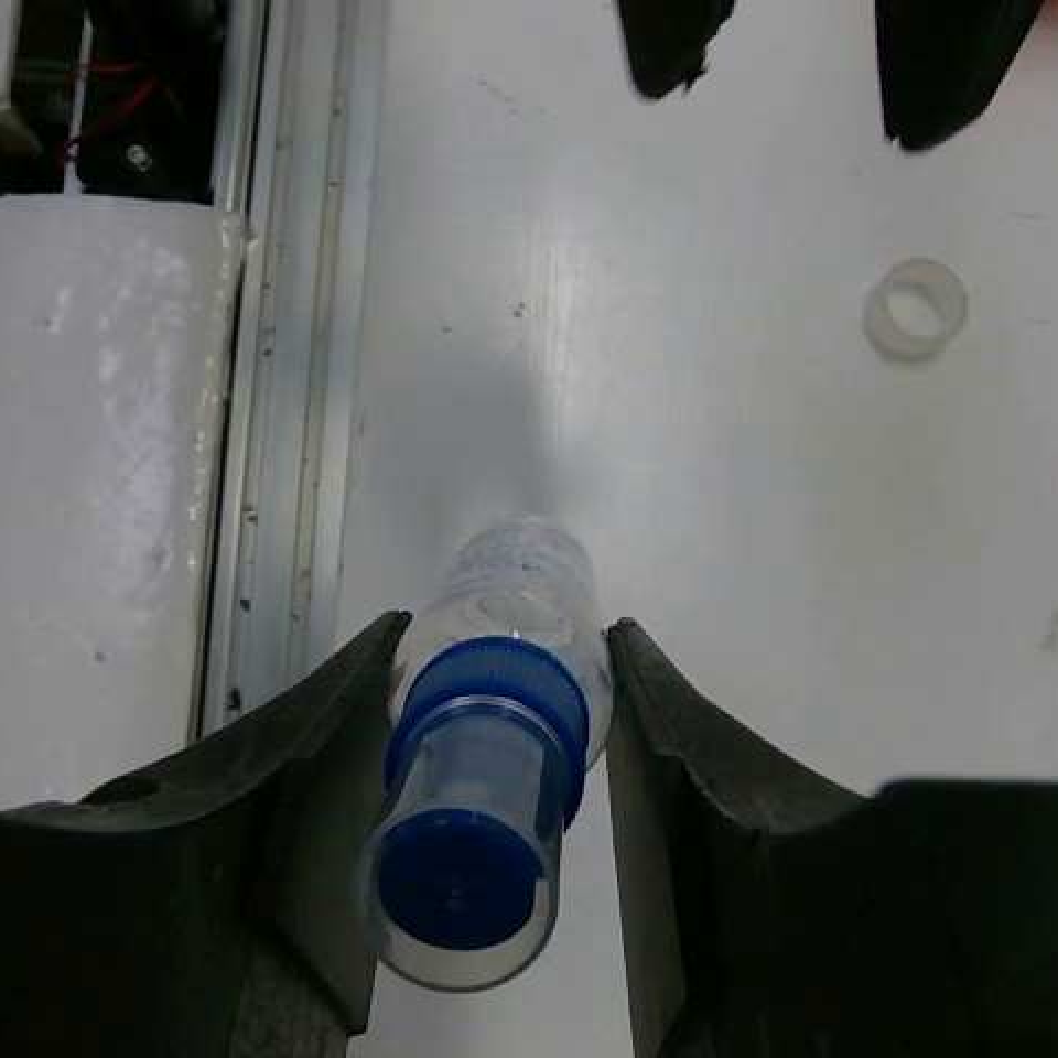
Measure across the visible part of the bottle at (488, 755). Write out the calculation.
Actual span ≈ 2.2 cm
Opposite edges: (390, 737), (585, 773)
Span in pixels = √((585 - 390)² + (773 - 737)²) = 198 px
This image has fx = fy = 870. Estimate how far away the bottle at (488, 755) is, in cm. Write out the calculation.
Distance = focal length · actual span / span in pixels = 870 · 2.2 / 198 = 9.7 cm
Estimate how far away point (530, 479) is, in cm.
45.4
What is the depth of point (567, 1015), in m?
0.421
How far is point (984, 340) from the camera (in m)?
0.486
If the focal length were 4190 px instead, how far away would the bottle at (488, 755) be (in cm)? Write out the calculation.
Distance = focal length · actual span / span in pixels = 4190 · 2.2 / 198 = 46.6 cm
